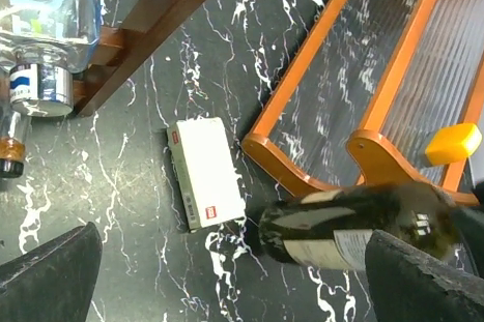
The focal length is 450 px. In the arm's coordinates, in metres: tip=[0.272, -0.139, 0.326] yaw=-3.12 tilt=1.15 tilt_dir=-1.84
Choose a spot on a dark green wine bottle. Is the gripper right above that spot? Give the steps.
Dark green wine bottle: at (316, 228)
Going straight down, the gripper lands at: (47, 253)
Gap right in the image ≈ 0.200 m
Gap up in the image ≈ 0.023 m
Image right, in the arm's axes = (cos(yaw), sin(yaw)) = (cos(-3.12), sin(-3.12)) = (-1.000, -0.022)
Image up, in the arm's axes = (-sin(yaw), cos(yaw)) = (0.022, -1.000)
Move = gap right · image right + gap up · image up = 0.200 · (-1.000, -0.022) + 0.023 · (0.022, -1.000) = (-0.199, -0.027) m
New position = tip + move = (0.272, -0.139) + (-0.199, -0.027) = (0.073, -0.166) m
Distance to move = √((-0.199)² + (-0.027)²) = 0.201 m
Lined up (within 0.02 m)? 0.201 ≥ 0.02, so no
